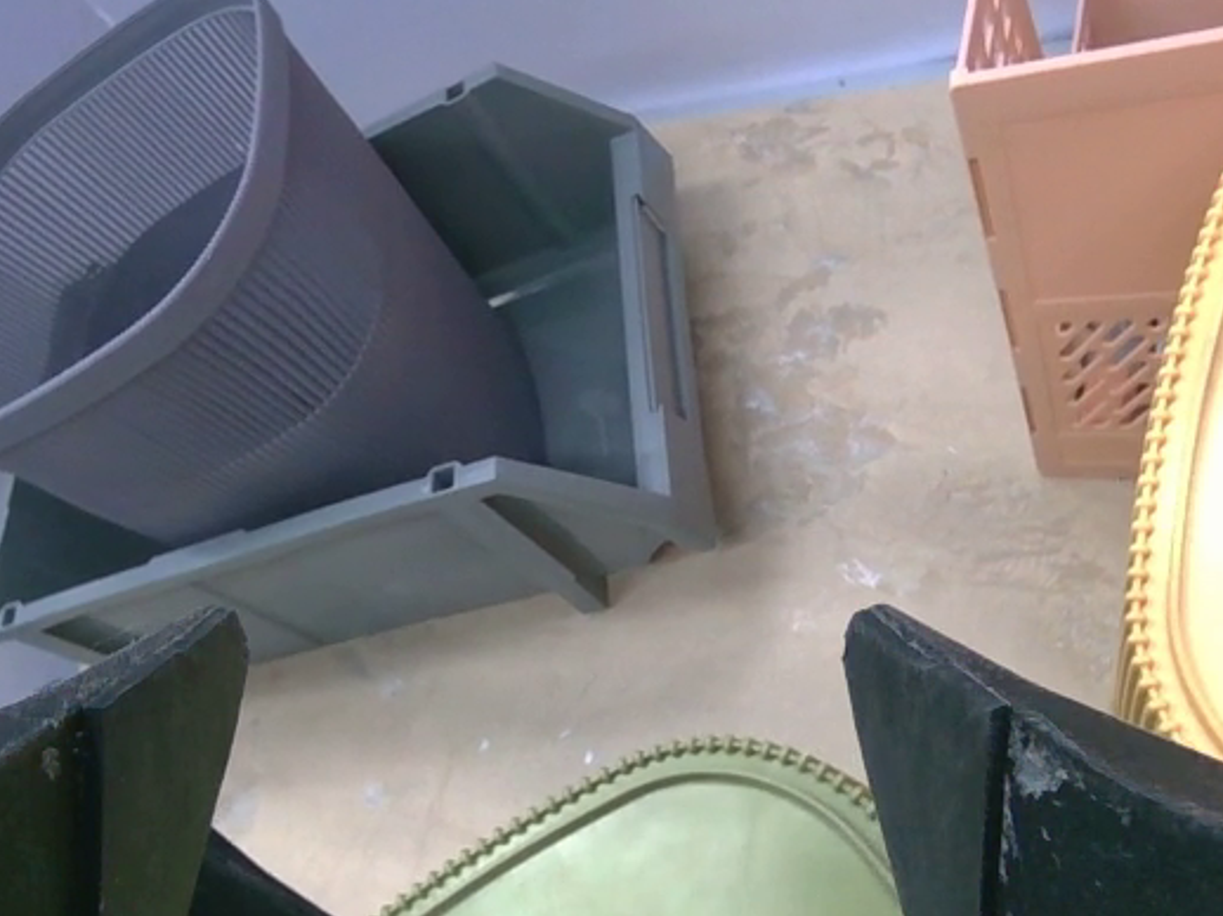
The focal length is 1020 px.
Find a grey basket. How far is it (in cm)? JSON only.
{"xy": [204, 341], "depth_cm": 43.3}
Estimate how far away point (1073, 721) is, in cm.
9.9
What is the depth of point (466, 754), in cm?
62.0
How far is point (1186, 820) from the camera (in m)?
0.072
